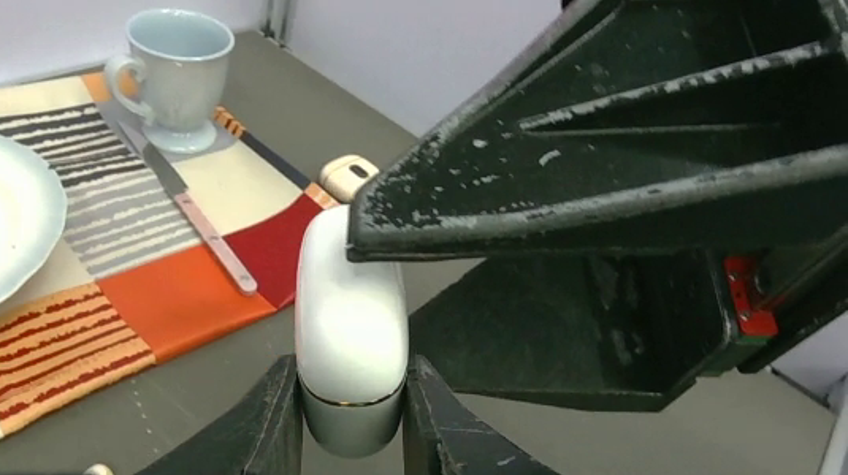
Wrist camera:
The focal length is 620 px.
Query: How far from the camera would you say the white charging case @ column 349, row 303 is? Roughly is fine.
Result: 12 cm
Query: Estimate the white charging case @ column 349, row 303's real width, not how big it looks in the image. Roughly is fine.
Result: 2 cm
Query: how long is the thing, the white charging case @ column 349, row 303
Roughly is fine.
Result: 5 cm
